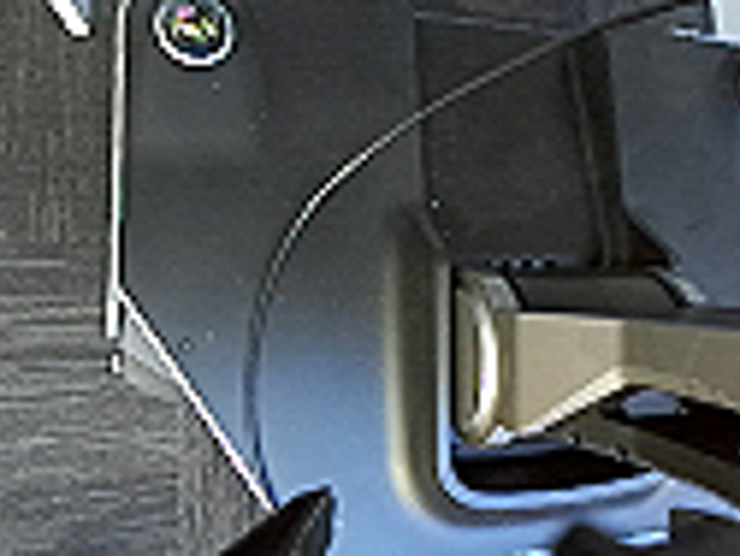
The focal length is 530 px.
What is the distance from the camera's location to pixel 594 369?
0.848ft

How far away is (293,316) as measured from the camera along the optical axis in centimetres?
39.1

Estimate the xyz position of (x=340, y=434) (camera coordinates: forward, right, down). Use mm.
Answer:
(387, -21, 115)

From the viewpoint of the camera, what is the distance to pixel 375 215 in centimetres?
41.7

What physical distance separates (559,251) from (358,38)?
25.4 cm

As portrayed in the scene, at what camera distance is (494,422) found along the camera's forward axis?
33.3cm

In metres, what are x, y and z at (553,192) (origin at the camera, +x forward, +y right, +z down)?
(0.491, 0.172, -0.080)

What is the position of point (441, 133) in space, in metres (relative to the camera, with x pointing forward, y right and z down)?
(0.478, 0.065, -0.130)

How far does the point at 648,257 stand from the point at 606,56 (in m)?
0.201

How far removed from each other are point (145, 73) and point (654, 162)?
1.450ft

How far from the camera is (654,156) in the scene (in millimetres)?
492

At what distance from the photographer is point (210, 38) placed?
393 mm

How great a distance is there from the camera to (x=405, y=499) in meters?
0.389

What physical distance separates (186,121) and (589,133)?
369 mm

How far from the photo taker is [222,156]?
0.395 metres

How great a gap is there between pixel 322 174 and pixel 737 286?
16.11 inches

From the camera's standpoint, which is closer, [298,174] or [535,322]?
[535,322]

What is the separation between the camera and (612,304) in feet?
1.148

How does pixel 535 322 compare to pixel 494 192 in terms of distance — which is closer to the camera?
pixel 535 322

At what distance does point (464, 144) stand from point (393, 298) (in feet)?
0.558
